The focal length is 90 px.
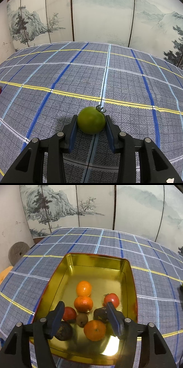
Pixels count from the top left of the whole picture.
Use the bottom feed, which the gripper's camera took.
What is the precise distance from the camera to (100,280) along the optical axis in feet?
0.76

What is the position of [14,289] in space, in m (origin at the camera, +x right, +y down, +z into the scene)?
(-0.260, 0.043, 0.201)

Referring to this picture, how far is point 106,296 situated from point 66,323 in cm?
9.5

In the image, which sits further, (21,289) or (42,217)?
(42,217)

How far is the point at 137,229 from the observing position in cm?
70.3

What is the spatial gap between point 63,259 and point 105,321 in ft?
0.58

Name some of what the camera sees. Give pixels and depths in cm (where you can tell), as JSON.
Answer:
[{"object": "gold tin", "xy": [97, 261], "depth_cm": 24.2}, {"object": "round stone disc", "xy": [18, 252], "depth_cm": 103.1}, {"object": "red tomato", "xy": [112, 300]}]

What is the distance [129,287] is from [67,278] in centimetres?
16.5

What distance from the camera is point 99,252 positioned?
12.65 inches

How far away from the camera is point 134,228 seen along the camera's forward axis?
2.321 ft

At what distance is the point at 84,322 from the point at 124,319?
9.2cm

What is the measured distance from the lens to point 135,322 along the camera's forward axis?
0.07 m

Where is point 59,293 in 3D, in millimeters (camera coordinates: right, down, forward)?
(-78, 43, 201)

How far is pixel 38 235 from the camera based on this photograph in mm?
1226

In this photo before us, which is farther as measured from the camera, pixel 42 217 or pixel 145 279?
pixel 42 217

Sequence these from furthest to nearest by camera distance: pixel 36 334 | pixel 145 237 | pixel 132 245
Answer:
1. pixel 145 237
2. pixel 132 245
3. pixel 36 334

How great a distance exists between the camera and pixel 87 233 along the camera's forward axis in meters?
0.46

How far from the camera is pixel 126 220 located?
66.7cm
